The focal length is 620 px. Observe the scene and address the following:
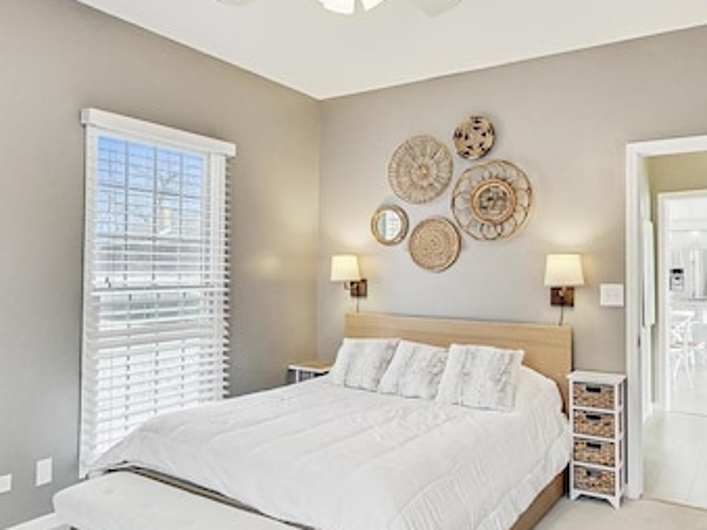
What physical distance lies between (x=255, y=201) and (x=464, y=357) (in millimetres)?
1883

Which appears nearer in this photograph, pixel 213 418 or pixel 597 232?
pixel 213 418

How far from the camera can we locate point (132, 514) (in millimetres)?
2363

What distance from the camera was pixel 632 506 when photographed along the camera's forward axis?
11.7ft

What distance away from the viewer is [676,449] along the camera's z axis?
4.76 m

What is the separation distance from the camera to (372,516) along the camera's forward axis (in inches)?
83.7

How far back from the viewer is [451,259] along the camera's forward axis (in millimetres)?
4406

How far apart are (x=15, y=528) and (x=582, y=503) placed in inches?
122

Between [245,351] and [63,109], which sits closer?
[63,109]

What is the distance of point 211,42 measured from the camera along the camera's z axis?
12.7 feet

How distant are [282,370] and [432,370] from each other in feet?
4.70

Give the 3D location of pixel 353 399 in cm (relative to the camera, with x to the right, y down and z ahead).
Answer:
(0, 79, 357)

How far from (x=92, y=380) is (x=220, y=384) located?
98 cm

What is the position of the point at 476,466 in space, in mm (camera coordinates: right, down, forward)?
(531, 874, 2653)

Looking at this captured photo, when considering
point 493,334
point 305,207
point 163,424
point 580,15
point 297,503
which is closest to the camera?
point 297,503

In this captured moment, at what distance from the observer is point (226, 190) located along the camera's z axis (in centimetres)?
420

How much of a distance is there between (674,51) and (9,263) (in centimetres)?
384

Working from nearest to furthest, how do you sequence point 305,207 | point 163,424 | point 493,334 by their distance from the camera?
point 163,424 → point 493,334 → point 305,207

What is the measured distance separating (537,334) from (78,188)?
2872 mm

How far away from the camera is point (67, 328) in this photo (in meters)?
3.24

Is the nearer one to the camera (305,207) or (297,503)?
(297,503)

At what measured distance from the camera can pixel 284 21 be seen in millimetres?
3584

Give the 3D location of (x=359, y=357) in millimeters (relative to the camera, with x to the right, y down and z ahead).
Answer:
(38, 604, 3965)
